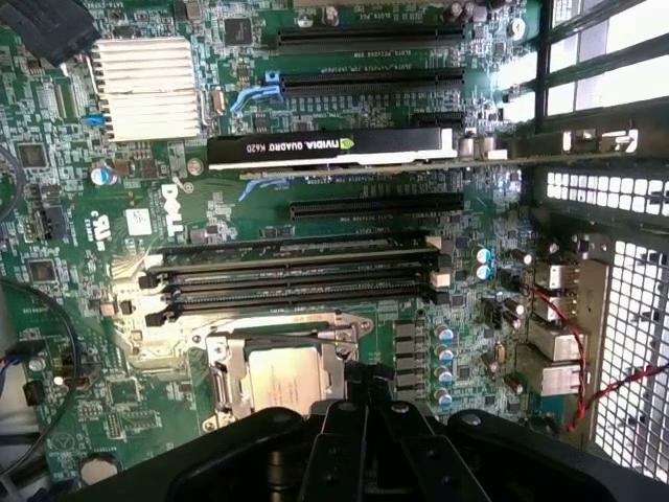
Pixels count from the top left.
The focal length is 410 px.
the finned silver heatsink at 144,77 span across (cm): 4.7
depth to the motherboard (cm): 22.0
